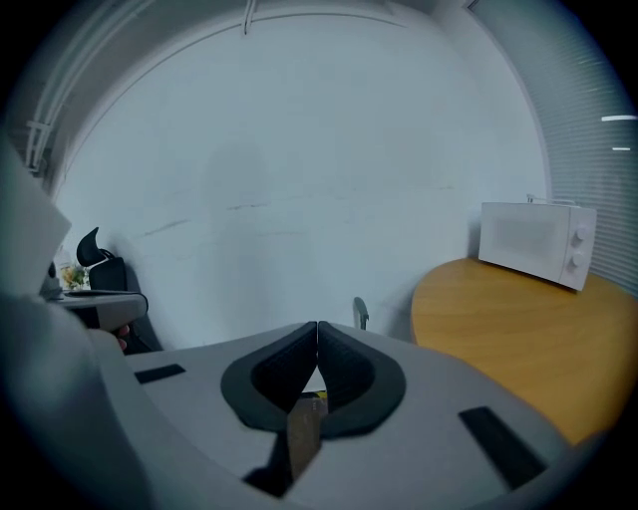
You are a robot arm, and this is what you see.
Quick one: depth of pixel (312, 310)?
That's 0.555 metres.
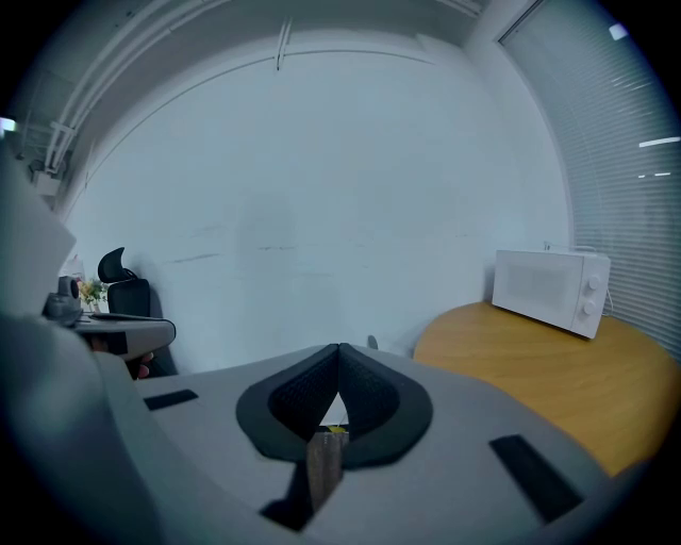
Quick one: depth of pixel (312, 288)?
That's 0.591 metres.
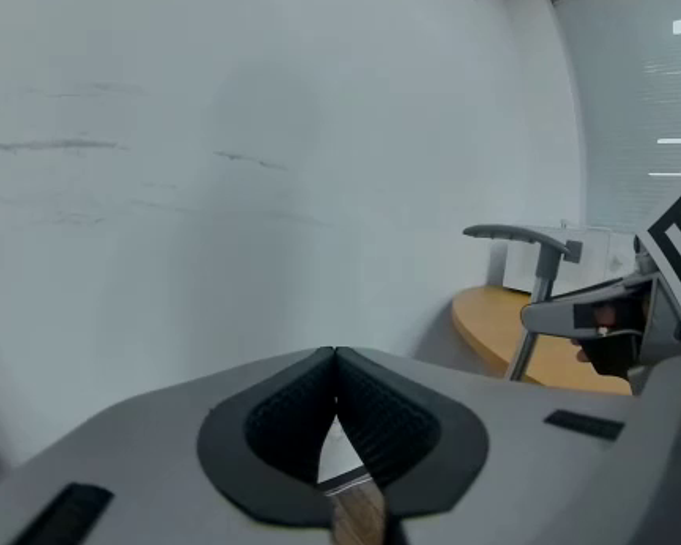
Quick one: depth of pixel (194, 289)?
That's 0.410 metres.
